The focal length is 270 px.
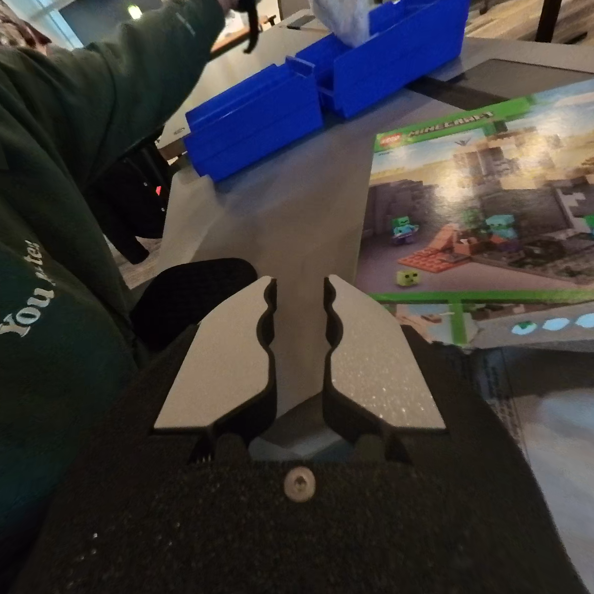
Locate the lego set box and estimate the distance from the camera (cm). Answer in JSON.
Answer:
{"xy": [498, 202], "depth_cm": 16.8}

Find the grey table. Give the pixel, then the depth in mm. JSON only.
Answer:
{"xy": [291, 212], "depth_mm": 414}

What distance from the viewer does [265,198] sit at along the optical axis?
472 mm

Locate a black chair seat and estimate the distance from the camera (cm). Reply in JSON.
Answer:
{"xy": [187, 295], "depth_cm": 35.2}

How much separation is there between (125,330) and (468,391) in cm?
36.7

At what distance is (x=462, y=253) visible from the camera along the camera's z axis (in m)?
0.155

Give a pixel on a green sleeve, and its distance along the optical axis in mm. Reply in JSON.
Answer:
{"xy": [101, 71], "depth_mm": 379}

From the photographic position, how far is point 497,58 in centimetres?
47.3

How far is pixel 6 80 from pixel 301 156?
1.298ft

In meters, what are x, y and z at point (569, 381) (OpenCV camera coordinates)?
(0.126, 0.039, 0.122)

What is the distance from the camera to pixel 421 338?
8.8cm

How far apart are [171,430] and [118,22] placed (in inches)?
288.58

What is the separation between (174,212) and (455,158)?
53.3 cm

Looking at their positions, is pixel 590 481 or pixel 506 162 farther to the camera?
pixel 506 162

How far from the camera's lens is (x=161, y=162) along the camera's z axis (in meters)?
1.143

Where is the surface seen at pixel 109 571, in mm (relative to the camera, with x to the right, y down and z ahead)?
(-28, 41, 40)

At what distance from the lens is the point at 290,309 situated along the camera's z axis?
0.298 meters

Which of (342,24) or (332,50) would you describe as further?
(332,50)

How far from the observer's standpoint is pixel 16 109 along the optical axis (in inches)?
11.21

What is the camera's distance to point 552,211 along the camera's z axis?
15.0cm
